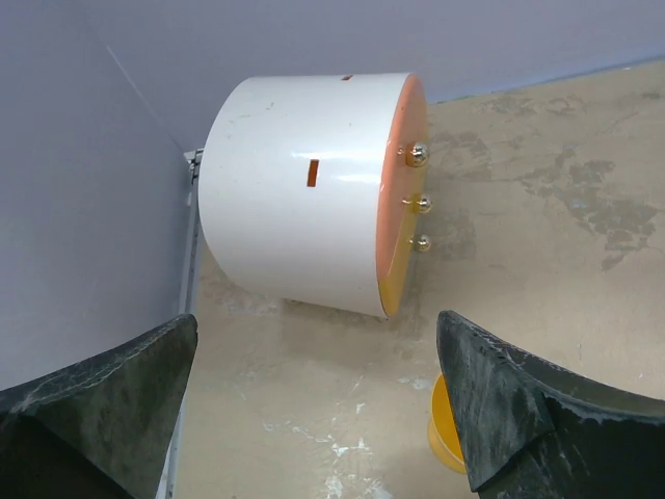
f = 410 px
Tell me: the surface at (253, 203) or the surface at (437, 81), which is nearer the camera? the surface at (253, 203)
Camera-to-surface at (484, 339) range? 111 millimetres
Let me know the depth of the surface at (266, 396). 483 millimetres
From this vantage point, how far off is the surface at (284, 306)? 537 millimetres
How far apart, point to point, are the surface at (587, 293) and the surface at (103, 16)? 709 millimetres
